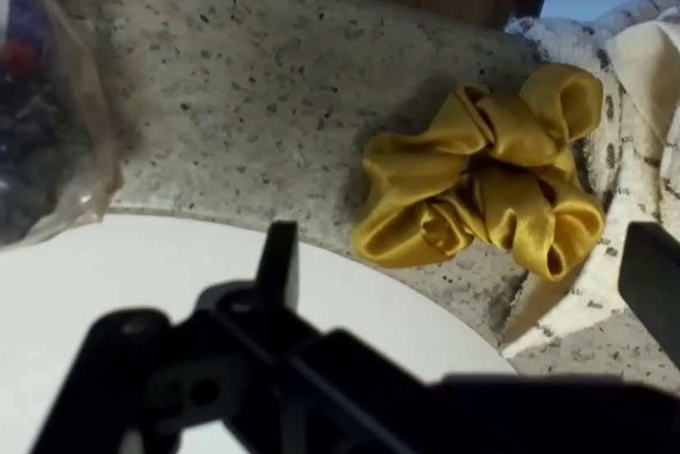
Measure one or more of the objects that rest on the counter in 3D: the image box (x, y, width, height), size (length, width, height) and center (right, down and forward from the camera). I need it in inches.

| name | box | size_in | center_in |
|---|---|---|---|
| gold satin scrunchie | [353, 65, 251, 216] | [3.5, 2.9, 1.6] | [1.9, -0.8, 8.9] |

